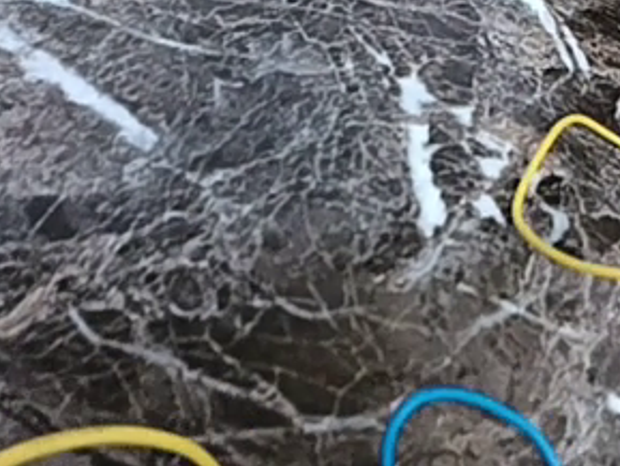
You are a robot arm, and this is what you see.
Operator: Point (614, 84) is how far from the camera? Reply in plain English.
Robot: Seen from the camera, point (614, 84) lies at a depth of 7.1 in.
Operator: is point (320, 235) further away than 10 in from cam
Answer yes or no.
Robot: no
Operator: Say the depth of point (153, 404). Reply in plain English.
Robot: Seen from the camera, point (153, 404) lies at a depth of 4.3 in.
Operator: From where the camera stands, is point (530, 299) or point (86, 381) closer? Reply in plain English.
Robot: Between point (86, 381) and point (530, 299), the nearer to the camera turns out to be point (86, 381).
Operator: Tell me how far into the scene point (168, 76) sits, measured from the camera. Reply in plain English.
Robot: From where the picture was taken, point (168, 76) is about 5.4 in away.
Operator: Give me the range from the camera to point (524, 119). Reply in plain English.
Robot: Point (524, 119) is at a depth of 6.4 in.
